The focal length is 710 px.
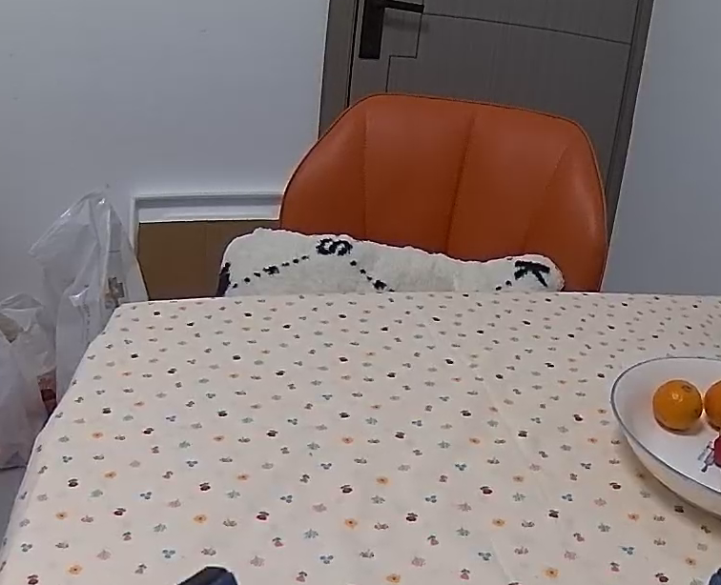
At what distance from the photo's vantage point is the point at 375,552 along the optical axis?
375mm

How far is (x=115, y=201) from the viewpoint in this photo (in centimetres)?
182.3

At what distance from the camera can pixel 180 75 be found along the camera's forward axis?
5.744ft

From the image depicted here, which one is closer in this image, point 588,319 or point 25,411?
point 588,319

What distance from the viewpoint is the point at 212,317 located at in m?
0.65

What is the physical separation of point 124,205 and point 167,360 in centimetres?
137.1

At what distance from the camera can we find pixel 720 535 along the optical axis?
1.264ft

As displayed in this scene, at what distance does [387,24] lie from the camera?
176.4 cm

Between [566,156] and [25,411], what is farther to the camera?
[25,411]

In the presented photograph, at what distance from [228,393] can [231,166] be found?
1.42 metres

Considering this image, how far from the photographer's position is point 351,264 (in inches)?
38.00

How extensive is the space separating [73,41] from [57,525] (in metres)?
1.62

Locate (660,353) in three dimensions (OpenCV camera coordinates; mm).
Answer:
(279, 52, 619)

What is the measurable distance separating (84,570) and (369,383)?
272 millimetres

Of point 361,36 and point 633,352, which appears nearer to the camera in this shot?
point 633,352

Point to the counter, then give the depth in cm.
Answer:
(340,436), 48.0 cm

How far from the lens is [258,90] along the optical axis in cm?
180.2

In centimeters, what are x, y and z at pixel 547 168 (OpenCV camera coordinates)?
(26.1, -18.2, 98.1)
